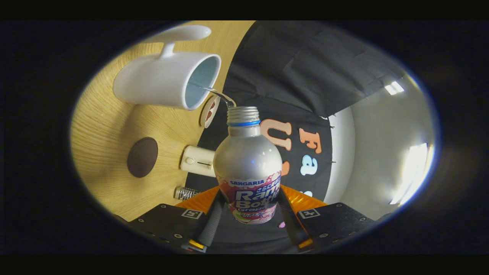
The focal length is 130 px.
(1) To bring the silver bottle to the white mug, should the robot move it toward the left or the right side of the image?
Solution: left
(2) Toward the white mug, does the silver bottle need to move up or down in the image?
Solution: up
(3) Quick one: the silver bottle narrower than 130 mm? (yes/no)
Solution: yes
